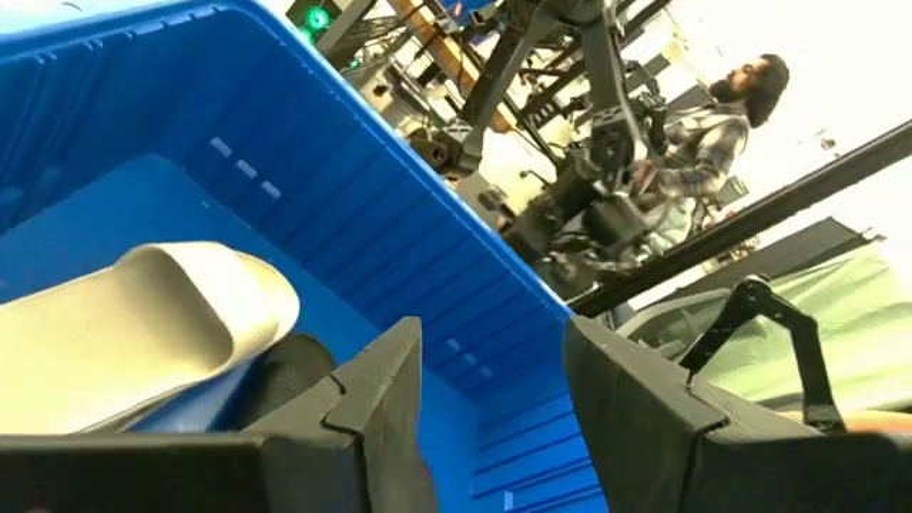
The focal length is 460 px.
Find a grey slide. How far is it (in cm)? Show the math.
Location: (128, 328)
Endpoints: (108, 266), (165, 402)
Span in the image = √((165 - 108)² + (402 - 266)²) = 147 px
True span ≈ 9.9 cm
Depth = focal length × true span / span in the image = 460 × 9.9 / 147 = 31.0 cm
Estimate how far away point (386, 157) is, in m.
0.479
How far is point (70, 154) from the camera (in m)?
0.343
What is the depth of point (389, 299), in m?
0.577
